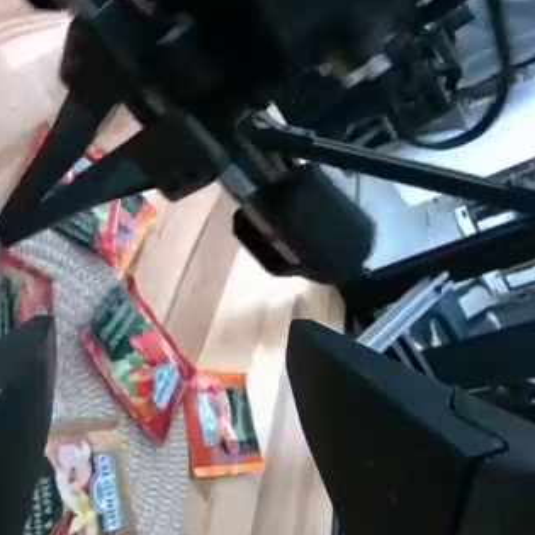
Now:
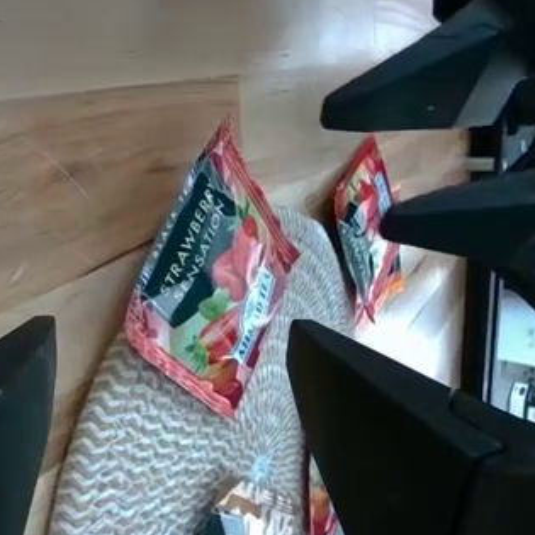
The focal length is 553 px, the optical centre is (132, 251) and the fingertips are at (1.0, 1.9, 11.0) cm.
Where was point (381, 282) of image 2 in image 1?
[125, 224]
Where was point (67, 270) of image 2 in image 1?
out of view
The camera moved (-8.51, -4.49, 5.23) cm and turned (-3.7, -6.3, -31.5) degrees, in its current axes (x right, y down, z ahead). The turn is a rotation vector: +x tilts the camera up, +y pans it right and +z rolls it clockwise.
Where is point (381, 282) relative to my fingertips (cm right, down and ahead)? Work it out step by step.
Same point in image 1: (125, 224)
Lens distortion: small
Without the rotation = (125, 224) rotated by (3.7, 6.3, 31.5) degrees = (208, 206)
Shift in x = 208 − 381 = -173 px
Pixels from centre = 208 − 132 = 76 px
Depth = (focal length × move right − pixels from centre × move ahead) / shift = (553 × (-8.51) − 76 × 5.23) / (-173) = (-4706.03 − 397.48) / (-173) = -5103.51 / (-173) = 29.5 cm
Right of the camera = (x − centre x) × depth / focal length = (381 − 132) × 29.5 / 553 = 13.3 cm
Down from the camera = (y − centre y) × depth / focal length = (282 − 251) × 29.5 / 553 = 1.7 cm
Offset = (right, down, depth) − fingertips = (13.3, 1.7, 29.5) − (1.0, 1.9, 11.0) = (12.3, -0.2, 18.5) cm
Would the fingertips close on that exact spot? no
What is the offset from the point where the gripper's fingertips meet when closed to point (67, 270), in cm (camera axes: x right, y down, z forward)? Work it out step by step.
Same point in image 1: out of view, so can't triangulate
Estimated depth ≈ 13.3 cm
Right of the camera = (x − centre x) × depth / focal length = (67 − 132) × 13.3 / 553 = -1.6 cm
Down from the camera = (y − centre y) × depth / focal length = (270 − 251) × 13.3 / 553 = 0.5 cm
Offset = (right, down, depth) − fingertips = (-1.6, 0.5, 13.3) − (1.0, 1.9, 11.0) = (-2.6, -1.4, 2.3) cm
Would the fingertips close on that exact spot? no
